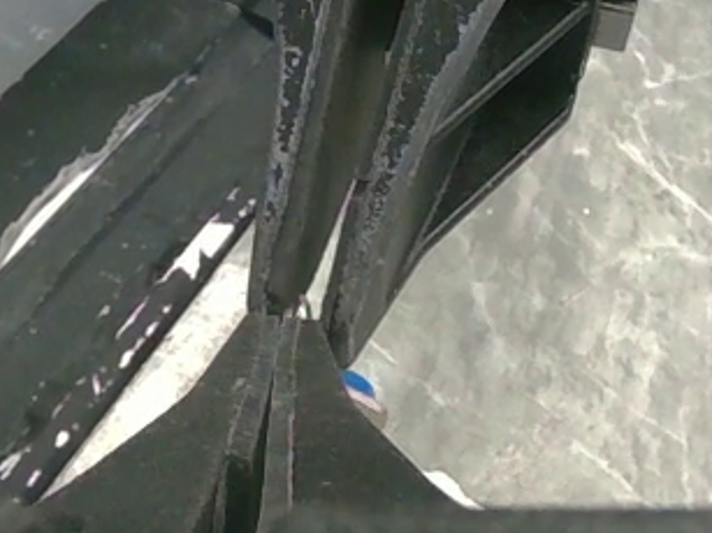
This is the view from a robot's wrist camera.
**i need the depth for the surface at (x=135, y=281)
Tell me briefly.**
Depth: 0.385 m.

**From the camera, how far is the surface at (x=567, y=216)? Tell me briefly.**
Depth: 0.442 m.

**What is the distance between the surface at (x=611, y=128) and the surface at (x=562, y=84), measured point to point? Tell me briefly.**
Roughly 0.293 m in a straight line.

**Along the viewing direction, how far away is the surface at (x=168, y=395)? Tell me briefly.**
Its depth is about 0.365 m.

